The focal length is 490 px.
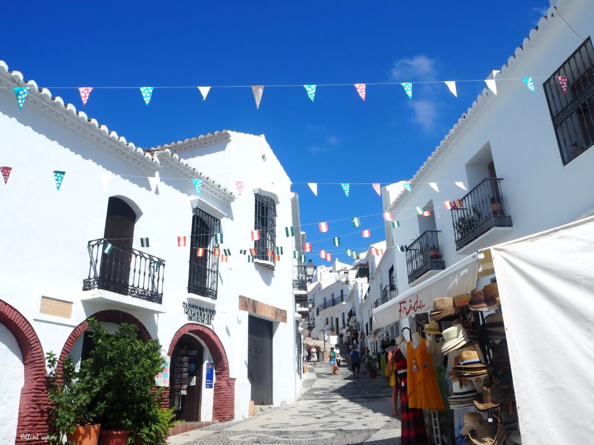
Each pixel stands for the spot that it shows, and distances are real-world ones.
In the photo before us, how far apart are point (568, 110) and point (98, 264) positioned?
8628 millimetres

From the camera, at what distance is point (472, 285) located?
4758 millimetres

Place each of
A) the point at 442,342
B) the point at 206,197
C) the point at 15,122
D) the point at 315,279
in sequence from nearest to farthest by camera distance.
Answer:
1. the point at 442,342
2. the point at 15,122
3. the point at 206,197
4. the point at 315,279

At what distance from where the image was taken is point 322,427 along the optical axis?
9570 mm

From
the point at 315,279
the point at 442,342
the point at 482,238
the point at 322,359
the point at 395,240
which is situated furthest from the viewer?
the point at 315,279

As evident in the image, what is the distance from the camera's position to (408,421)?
6.58 metres

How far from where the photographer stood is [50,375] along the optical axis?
7.51m

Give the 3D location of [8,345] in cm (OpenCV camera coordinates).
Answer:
(-429, 183, 723)

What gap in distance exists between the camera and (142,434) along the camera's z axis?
306 inches

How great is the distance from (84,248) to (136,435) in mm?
3295

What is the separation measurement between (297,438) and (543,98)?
24.5ft

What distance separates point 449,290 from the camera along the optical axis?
516 cm

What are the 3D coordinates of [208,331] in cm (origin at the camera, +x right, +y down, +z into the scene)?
(-210, 258, 1152)

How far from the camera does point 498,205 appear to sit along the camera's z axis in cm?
988

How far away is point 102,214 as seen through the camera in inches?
361

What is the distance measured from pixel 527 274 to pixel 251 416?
10063 millimetres

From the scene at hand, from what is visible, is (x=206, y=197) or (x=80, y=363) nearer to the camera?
(x=80, y=363)

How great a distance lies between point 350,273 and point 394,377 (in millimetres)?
40432

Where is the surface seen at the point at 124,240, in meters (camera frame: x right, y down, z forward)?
(-3.48, 0.37, 9.78)

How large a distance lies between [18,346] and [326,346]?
3311 centimetres

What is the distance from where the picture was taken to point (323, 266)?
58.2 m

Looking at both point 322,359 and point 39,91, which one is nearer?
point 39,91

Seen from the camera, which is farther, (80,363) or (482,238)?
(482,238)
